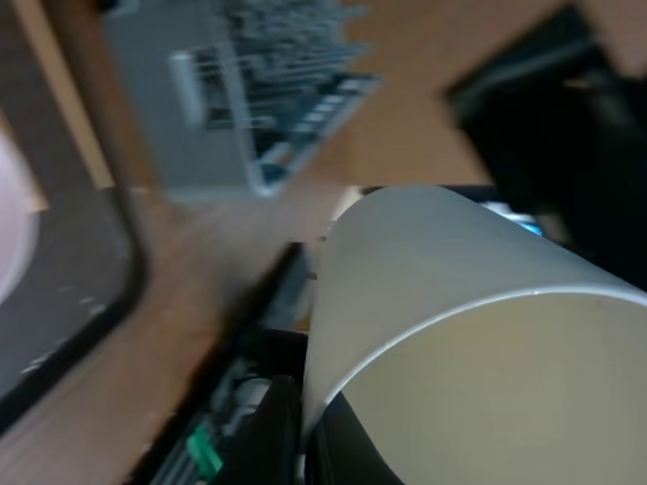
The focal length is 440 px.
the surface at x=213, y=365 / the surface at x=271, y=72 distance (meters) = 0.362
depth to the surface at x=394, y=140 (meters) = 0.904
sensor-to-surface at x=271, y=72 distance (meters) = 0.544
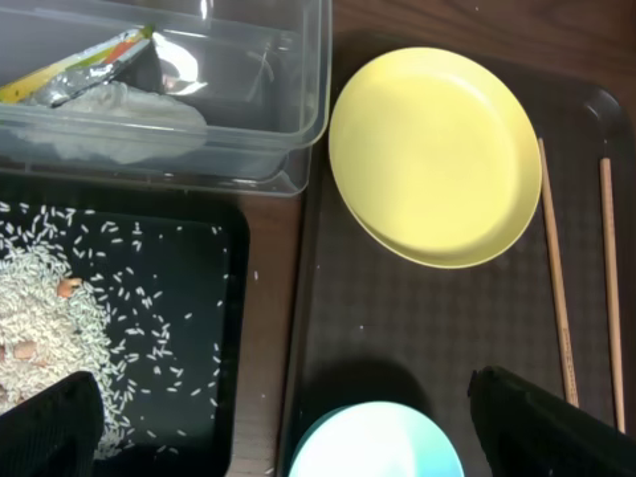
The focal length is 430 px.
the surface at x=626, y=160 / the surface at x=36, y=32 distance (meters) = 0.519
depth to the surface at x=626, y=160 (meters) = 0.423
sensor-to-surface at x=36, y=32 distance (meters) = 0.305
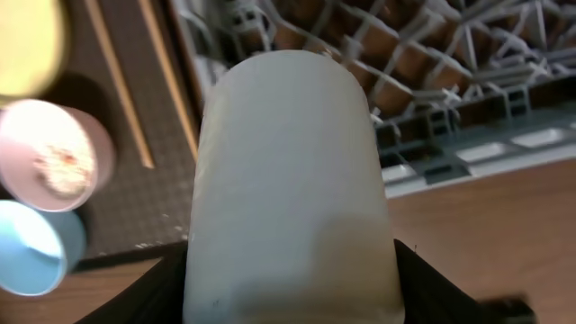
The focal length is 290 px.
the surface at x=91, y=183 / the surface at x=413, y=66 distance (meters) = 0.347
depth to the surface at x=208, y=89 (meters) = 0.212
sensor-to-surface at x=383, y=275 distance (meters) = 0.073
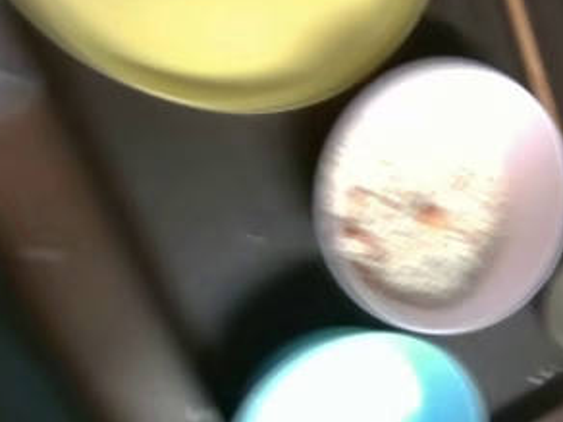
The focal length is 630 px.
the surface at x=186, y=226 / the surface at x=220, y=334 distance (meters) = 0.054
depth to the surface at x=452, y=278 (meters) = 0.301
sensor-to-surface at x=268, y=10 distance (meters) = 0.292
